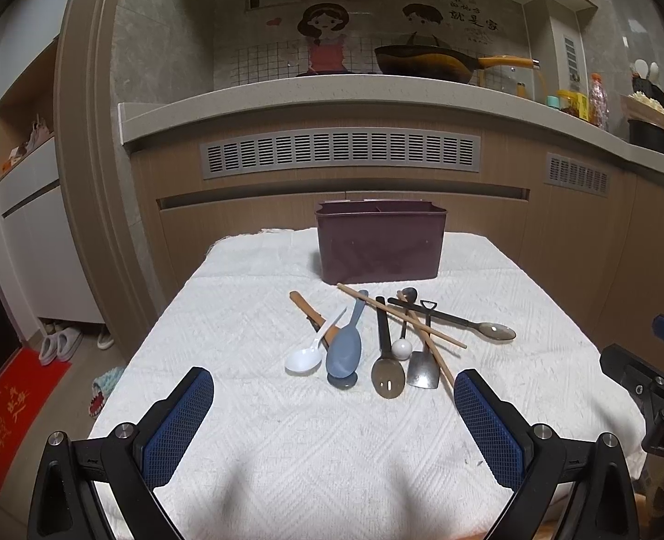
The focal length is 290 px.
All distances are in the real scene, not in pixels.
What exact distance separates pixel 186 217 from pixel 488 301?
0.631 meters

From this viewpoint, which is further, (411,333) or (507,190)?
(507,190)

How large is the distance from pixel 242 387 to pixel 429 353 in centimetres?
19.1

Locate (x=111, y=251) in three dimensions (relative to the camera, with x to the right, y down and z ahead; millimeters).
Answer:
(-487, -48, 490)

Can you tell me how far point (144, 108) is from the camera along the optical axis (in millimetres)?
522

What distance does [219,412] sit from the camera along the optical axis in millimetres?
219

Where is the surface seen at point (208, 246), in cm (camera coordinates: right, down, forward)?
(-29.1, -5.8, 62.5)

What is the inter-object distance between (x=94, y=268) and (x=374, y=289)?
0.644 metres

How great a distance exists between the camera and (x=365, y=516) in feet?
0.451

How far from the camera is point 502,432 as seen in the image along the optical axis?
0.208ft

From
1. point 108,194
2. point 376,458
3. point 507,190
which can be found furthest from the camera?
point 507,190

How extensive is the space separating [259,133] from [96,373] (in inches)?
44.84

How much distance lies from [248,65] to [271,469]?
1.243 m

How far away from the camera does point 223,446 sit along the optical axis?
0.618ft

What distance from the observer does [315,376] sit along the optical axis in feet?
0.857

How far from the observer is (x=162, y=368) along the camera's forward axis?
0.266 m

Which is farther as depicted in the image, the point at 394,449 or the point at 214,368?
the point at 214,368

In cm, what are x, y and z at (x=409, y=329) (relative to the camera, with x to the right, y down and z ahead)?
(9.1, 6.9, 31.8)

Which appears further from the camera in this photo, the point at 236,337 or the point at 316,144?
the point at 316,144

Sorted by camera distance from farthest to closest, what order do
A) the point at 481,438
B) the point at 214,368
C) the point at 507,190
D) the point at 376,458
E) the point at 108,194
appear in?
the point at 507,190, the point at 108,194, the point at 214,368, the point at 376,458, the point at 481,438

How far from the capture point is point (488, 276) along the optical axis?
41.7 cm

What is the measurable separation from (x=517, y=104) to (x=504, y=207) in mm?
244

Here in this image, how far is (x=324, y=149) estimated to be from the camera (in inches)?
20.84
